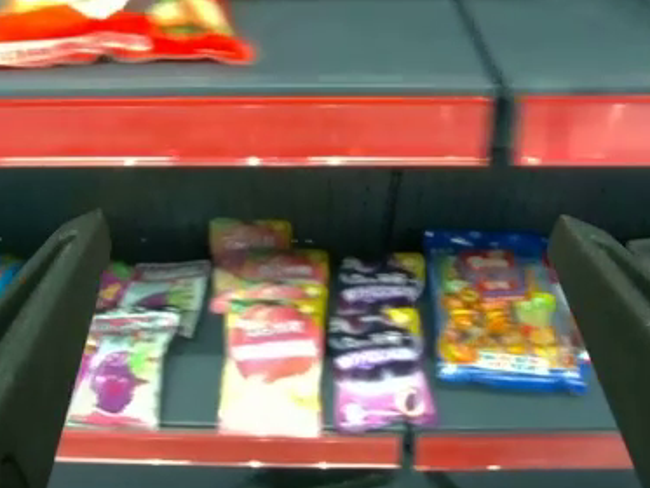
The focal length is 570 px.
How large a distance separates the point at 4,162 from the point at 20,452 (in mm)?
303

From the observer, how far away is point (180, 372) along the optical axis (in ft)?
2.16

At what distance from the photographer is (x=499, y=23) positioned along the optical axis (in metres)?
0.41

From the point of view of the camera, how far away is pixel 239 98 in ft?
1.07

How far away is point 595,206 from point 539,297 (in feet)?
0.57

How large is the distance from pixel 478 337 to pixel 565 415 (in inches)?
4.86

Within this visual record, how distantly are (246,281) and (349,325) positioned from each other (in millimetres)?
146

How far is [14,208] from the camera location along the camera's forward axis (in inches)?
30.39

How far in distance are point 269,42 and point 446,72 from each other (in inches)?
4.62

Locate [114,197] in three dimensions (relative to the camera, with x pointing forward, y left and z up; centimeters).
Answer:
(76.5, 29.0, 6.3)

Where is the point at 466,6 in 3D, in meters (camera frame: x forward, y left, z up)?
(0.434, -0.104, 0.177)

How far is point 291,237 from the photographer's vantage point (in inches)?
31.74

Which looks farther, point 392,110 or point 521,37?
point 521,37

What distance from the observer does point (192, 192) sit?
76.1cm

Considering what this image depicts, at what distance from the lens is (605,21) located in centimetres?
41.4

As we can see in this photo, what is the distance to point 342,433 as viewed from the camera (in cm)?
61.4

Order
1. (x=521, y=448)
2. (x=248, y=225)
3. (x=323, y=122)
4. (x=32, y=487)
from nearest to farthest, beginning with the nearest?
(x=32, y=487), (x=323, y=122), (x=521, y=448), (x=248, y=225)

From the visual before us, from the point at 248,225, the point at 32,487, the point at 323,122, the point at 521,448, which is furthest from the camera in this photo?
the point at 248,225

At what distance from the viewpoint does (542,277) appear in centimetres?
74.1

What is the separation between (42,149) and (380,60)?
0.21 meters

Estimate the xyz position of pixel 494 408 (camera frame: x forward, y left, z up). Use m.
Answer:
(0.641, -0.186, -0.184)

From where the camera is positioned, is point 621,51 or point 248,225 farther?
point 248,225
